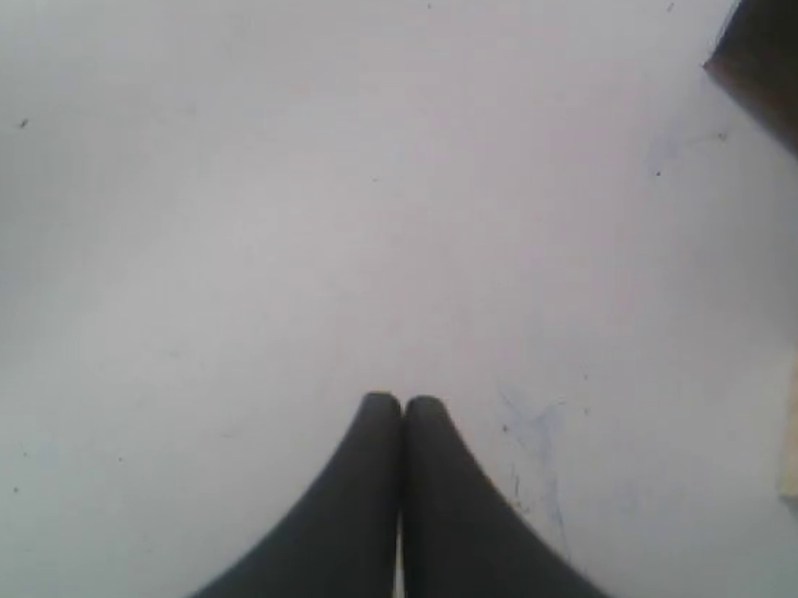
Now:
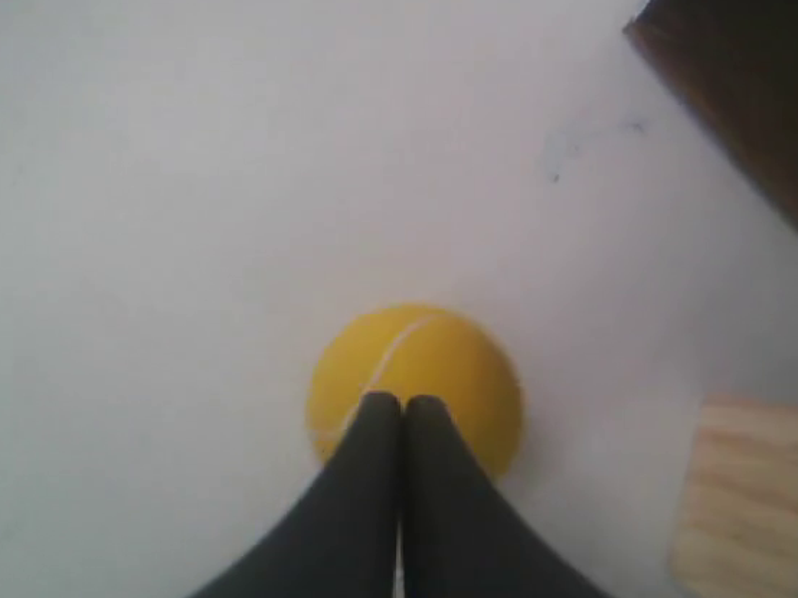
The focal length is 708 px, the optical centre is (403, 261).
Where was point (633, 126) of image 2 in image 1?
[716, 133]
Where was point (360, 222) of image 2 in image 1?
[503, 199]
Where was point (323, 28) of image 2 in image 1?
[474, 70]
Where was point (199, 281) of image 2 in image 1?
[381, 238]
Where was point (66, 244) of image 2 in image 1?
[288, 211]
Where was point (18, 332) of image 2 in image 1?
[250, 269]
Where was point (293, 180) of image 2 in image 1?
[451, 170]
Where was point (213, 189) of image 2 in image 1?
[393, 175]
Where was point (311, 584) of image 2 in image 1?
on the gripper
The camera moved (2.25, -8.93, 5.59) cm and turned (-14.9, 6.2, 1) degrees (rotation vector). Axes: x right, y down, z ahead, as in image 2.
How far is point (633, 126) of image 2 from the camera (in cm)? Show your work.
Same point in image 1: (716, 133)
Lens distortion: small
Without the rotation = (716, 133) rotated by (14.9, -6.2, -1) degrees = (646, -66)
Parallax in y = -66 - 126 = -192 px
Pixels from centre = -66 - 261 = -327 px
Depth = (focal length * move down - pixels from centre * move ahead) / parallax = (708 * (-8.93) - (-327) * 5.59) / (-192) = (-6322.44 - (-1827.93)) / (-192) = -4494.51 / (-192) = 23.4 cm
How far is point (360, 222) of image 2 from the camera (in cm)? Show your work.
Same point in image 1: (503, 199)
Lens distortion: small
Without the rotation = (503, 199) rotated by (14.9, -6.2, -1) degrees = (426, 5)
Parallax in y = 5 - 222 = -217 px
Pixels from centre = 5 - 261 = -256 px
Depth = (focal length * move down - pixels from centre * move ahead) / parallax = (708 * (-8.93) - (-256) * 5.59) / (-217) = (-6322.44 - (-1431.04)) / (-217) = -4891.4 / (-217) = 22.5 cm
